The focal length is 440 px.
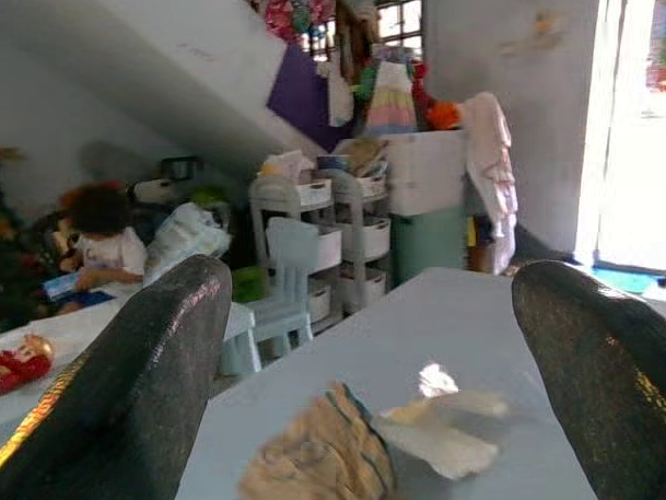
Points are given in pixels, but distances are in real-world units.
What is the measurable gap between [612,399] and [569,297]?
0.061 feet

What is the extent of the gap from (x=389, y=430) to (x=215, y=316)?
0.836 feet

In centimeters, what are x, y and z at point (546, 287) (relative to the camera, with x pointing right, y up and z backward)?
(4.2, -0.7, -8.8)

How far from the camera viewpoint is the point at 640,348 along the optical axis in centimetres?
6.4

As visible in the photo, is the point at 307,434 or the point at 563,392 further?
the point at 307,434

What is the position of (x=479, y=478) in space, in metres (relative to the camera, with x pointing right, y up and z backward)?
(0.105, -0.164, -0.321)

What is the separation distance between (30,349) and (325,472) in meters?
0.972

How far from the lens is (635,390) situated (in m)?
0.064

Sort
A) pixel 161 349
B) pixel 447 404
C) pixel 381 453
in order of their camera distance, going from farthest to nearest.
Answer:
1. pixel 447 404
2. pixel 381 453
3. pixel 161 349

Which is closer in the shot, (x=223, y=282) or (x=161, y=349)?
(x=161, y=349)

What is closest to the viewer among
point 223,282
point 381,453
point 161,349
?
point 161,349

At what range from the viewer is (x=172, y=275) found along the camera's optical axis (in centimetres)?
8.3

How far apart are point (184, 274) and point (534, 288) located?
0.071 m

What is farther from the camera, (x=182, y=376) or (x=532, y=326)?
(x=532, y=326)

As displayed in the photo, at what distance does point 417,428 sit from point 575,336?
0.272 metres

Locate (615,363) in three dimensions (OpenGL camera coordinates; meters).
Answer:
(0.043, -0.017, -0.068)

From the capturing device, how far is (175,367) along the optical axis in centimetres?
6.9

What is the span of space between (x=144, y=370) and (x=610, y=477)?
0.074m

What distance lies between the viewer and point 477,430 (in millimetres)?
371

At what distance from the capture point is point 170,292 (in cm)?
7.4

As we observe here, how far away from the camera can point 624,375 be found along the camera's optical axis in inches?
2.59

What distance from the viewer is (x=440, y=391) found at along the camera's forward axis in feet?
1.387

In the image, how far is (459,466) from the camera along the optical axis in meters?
0.318
